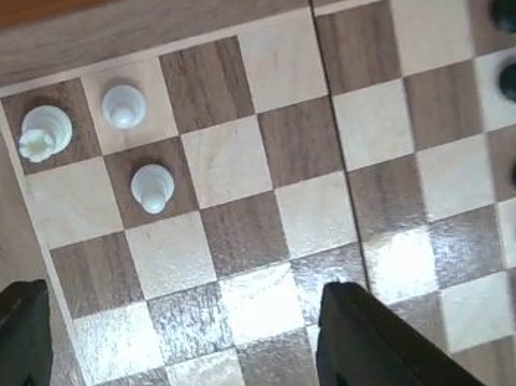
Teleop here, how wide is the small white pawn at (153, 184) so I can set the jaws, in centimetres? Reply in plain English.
The breadth of the small white pawn at (153, 184) is about 1.7cm.
